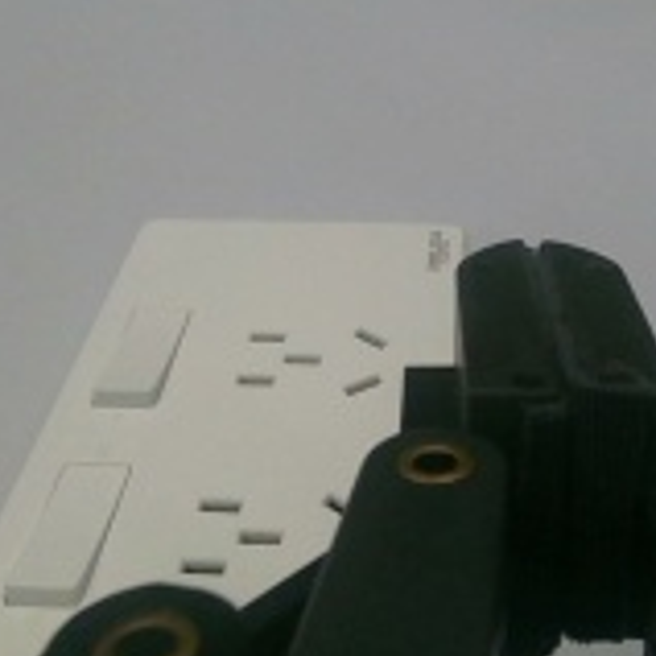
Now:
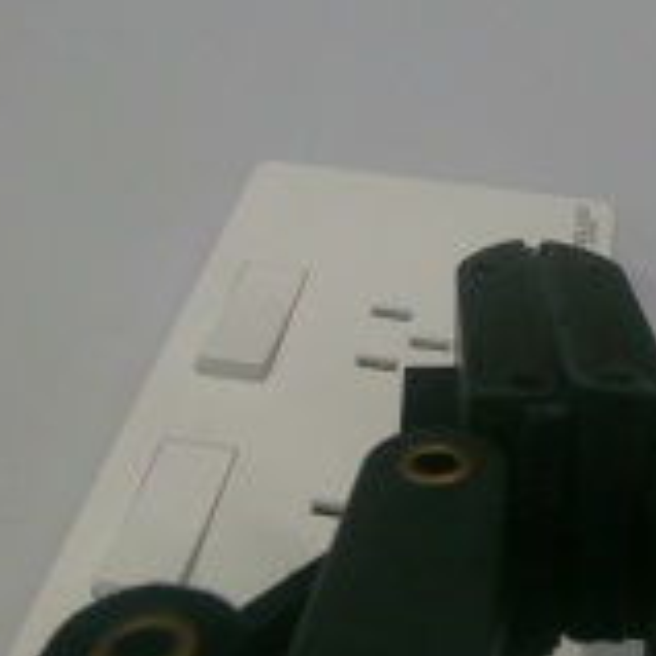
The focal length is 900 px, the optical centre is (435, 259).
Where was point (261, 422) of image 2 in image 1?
[153, 442]
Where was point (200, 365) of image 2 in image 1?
[96, 397]
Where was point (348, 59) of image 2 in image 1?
[232, 126]
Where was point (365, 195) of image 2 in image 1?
[243, 241]
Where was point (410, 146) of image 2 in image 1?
[291, 197]
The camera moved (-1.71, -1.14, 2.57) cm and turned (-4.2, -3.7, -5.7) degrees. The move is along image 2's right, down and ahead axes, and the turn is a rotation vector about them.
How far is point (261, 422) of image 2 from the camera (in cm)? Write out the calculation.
In image 1: (153, 442)
Lens distortion: small
Without the rotation = (153, 442) rotated by (4.2, 3.7, 5.7) degrees = (205, 346)
Shift in y = 346 − 422 = -76 px
Pixels from centre = 346 − 259 = 87 px
Depth = (focal length × move down − pixels from centre × move ahead) ÷ shift = (900 × (-1.14) − 87 × 2.57) ÷ (-76) = (-1026 − 223.59) ÷ (-76) = -1249.59 ÷ (-76) = 16.4 cm
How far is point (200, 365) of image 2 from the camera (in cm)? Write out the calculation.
In image 1: (96, 397)
Lens distortion: small
Without the rotation = (96, 397) rotated by (4.2, 3.7, 5.7) degrees = (155, 298)
Shift in y = 298 − 365 = -67 px
Pixels from centre = 298 − 259 = 39 px
Depth = (focal length × move down − pixels from centre × move ahead) ÷ shift = (900 × (-1.14) − 39 × 2.57) ÷ (-67) = (-1026 − 100.23) ÷ (-67) = -1126.23 ÷ (-67) = 16.8 cm
